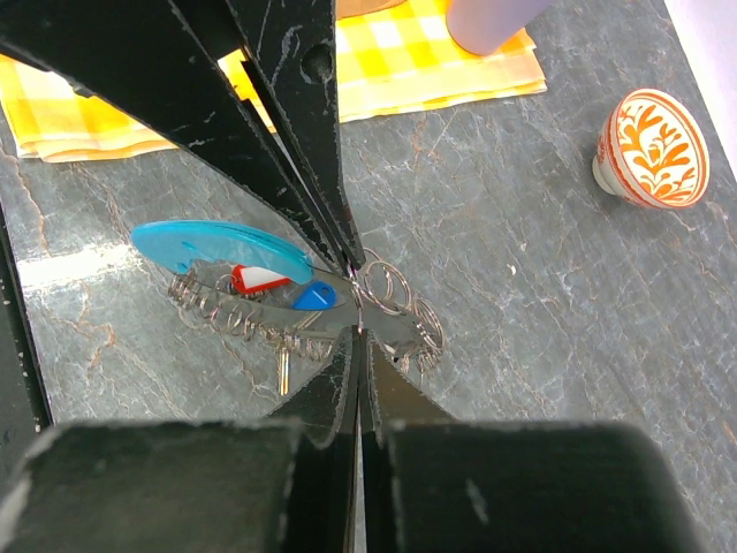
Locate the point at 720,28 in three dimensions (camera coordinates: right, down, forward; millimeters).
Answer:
(419, -295, 530)

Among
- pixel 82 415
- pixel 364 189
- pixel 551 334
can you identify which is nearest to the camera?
pixel 82 415

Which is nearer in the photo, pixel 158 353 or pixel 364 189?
pixel 158 353

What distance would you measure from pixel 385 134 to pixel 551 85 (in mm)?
201

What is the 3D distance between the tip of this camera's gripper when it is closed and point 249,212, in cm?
20.4

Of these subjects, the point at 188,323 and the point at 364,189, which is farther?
the point at 364,189

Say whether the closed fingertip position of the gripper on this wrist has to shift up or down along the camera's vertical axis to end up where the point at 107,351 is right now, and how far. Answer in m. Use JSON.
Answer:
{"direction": "down", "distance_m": 0.025}

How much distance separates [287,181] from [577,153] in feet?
1.350

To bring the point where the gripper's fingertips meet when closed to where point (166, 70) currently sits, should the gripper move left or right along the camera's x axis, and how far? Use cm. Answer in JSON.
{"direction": "left", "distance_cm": 3.1}

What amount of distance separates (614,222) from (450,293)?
0.669 feet

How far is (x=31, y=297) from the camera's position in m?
0.269

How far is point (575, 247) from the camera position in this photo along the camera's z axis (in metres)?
0.418

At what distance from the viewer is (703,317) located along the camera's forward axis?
0.458 m

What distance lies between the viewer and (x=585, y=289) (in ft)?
1.354

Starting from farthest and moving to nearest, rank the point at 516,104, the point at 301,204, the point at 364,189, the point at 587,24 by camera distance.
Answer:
the point at 587,24 > the point at 516,104 > the point at 364,189 > the point at 301,204

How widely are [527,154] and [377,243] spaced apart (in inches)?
7.19

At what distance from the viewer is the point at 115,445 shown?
1.31 inches

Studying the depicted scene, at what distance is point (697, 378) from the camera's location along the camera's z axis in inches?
17.28

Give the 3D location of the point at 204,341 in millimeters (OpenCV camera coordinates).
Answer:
(-107, 42, 297)

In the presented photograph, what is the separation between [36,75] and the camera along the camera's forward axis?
0.284 metres

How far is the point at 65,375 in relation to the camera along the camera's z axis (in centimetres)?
26.8

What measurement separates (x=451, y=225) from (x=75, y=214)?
27.4 centimetres

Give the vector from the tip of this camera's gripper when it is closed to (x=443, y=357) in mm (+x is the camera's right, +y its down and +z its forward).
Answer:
(62, 42, 203)

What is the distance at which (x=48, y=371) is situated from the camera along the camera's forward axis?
265mm

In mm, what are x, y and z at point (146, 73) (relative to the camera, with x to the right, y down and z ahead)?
(-36, -33, 72)

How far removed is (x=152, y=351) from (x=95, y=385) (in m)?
0.037
